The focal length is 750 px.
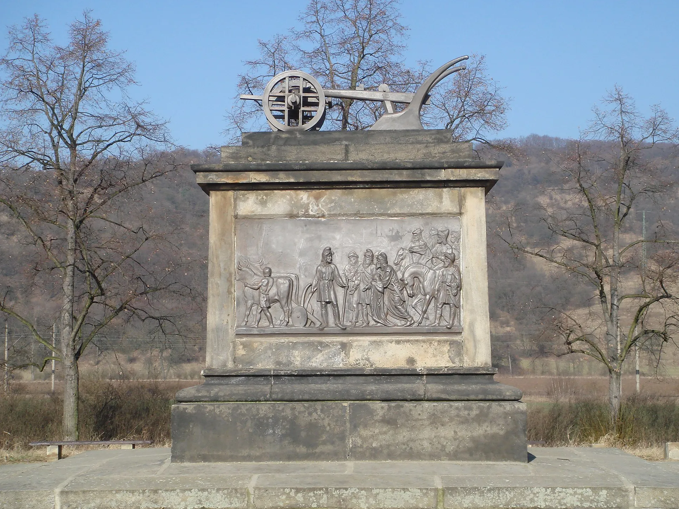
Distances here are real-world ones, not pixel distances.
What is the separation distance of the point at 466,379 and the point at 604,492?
2.07m

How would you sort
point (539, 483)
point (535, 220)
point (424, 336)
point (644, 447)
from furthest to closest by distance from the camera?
point (535, 220), point (644, 447), point (424, 336), point (539, 483)

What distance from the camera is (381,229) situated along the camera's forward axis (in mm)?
9355

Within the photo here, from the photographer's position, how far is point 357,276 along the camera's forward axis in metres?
9.22

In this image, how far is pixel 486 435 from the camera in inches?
343

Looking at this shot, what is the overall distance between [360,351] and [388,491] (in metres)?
2.04

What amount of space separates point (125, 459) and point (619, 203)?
16386 millimetres

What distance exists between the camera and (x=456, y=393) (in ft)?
29.0

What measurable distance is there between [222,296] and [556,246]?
51.6 ft

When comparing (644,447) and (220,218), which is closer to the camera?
(220,218)

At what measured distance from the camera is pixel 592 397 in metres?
24.4

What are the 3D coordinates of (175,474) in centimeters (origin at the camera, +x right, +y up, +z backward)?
(-177, -238, -811)

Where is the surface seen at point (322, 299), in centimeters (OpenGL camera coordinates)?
(-21, -55, -922)

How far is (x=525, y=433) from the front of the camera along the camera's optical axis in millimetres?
8715

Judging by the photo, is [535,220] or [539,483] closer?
[539,483]

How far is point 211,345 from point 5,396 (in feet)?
52.3

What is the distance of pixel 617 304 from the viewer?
68.3 feet

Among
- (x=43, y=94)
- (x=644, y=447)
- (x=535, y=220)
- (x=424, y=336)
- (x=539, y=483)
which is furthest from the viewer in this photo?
(x=535, y=220)

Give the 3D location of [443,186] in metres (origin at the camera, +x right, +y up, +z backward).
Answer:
(1.30, 0.86, -9.41)

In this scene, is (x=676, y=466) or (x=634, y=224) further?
(x=634, y=224)

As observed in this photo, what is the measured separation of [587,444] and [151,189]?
42.6ft

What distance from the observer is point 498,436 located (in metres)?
8.70

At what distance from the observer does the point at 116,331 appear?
1098 inches
